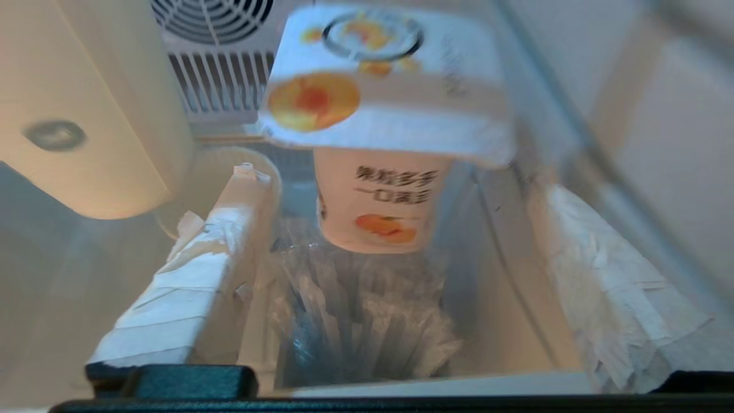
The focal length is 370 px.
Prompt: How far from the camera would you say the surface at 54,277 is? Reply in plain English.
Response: The camera sees the surface at 54,277 at a depth of 27.8 cm.

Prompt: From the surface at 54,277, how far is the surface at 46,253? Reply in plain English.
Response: The surface at 46,253 lies at a distance from the surface at 54,277 of about 2.0 cm.

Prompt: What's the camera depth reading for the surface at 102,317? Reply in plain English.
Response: The surface at 102,317 is at a depth of 26.9 cm.

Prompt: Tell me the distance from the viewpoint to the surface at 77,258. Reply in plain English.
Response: The z-distance from the camera to the surface at 77,258 is 29.1 cm.

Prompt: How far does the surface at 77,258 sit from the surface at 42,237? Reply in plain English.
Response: The real-world distance between the surface at 42,237 and the surface at 77,258 is approximately 3.0 cm.

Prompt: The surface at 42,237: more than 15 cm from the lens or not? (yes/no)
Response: yes

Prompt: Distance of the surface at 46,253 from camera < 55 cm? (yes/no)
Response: yes

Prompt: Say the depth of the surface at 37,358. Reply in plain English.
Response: In this image, the depth of the surface at 37,358 is roughly 25.2 cm.

